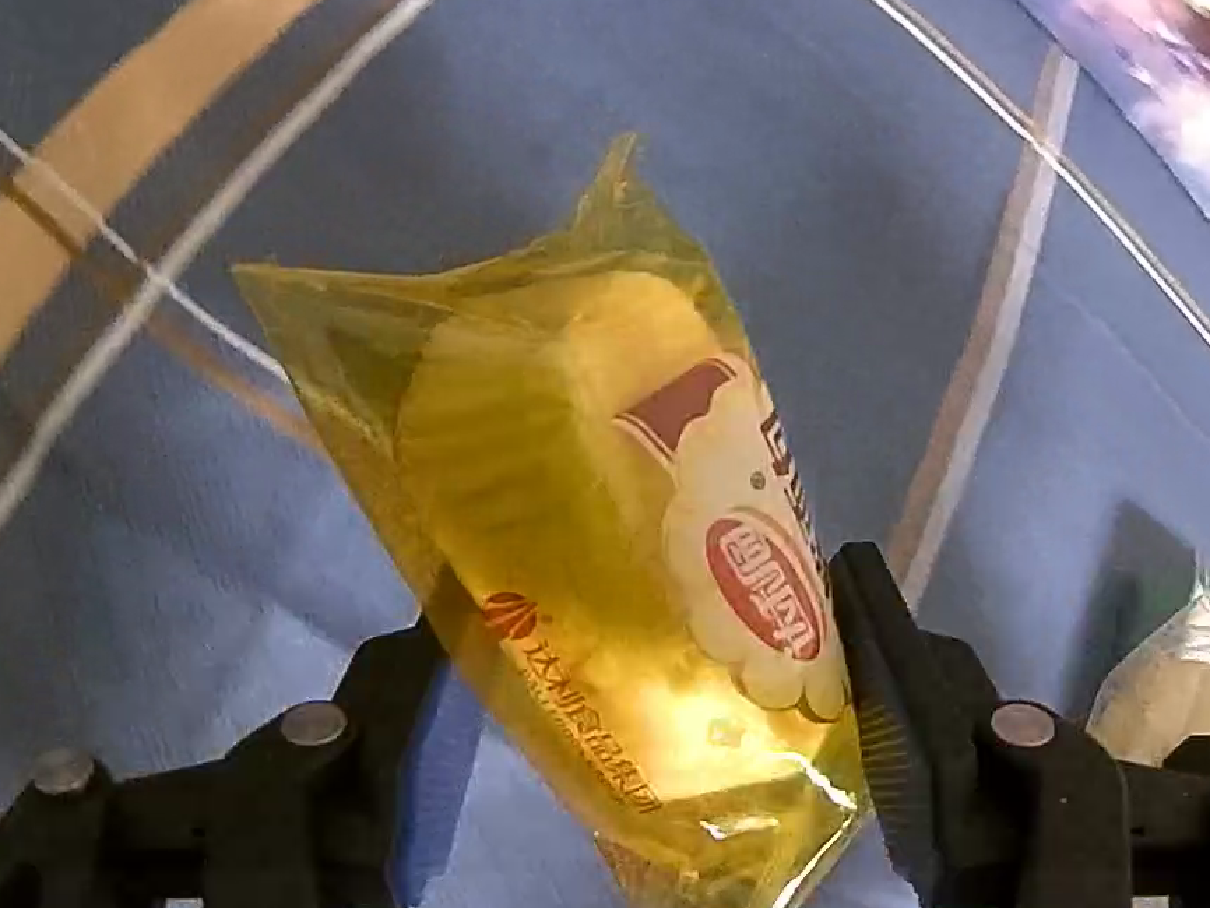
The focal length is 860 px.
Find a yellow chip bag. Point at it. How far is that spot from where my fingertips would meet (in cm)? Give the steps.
Where the fingertips would meet: pixel (655, 564), depth ≈ 13.1 cm
Yellow chip bag: pixel (556, 433), depth ≈ 8.7 cm
Forward = object depth - fingertip depth = 8.7 - 13.1 = -4.4 cm
Right of the fingertips ≈ -1.0 cm
Down from the fingertips ≈ -2.5 cm
Total distance = sqrt(forward^2 + right^2 + down^2) = sqrt((-4.4)^2 + (-1.0)^2 + (-2.5)^2) = 5.2 cm
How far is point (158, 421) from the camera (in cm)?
15.4
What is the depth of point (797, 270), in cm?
23.5
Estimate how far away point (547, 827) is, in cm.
16.6
